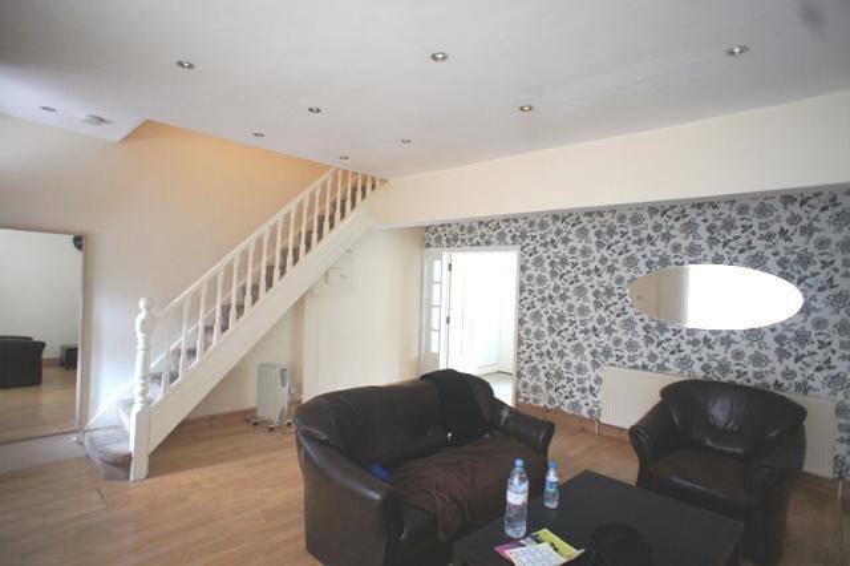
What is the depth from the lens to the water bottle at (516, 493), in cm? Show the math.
Edge pixels: (519, 458), (514, 539)
True span across the view ~ 34.9 cm
Span in the image = sqrt((519 - 514)**2 + (539 - 458)**2) = 81 px
Focal length ~ 570 px
Depth = focal length * true span / span in the image = 570 * 34.9 / 81 = 245.6 cm
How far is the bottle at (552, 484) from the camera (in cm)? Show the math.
Edge pixels: (552, 460), (551, 509)
True span across the view ~ 23.8 cm
Span in the image = sqrt((552 - 551)**2 + (509 - 460)**2) = 49 px
Depth = focal length * true span / span in the image = 570 * 23.8 / 49 = 276.9 cm
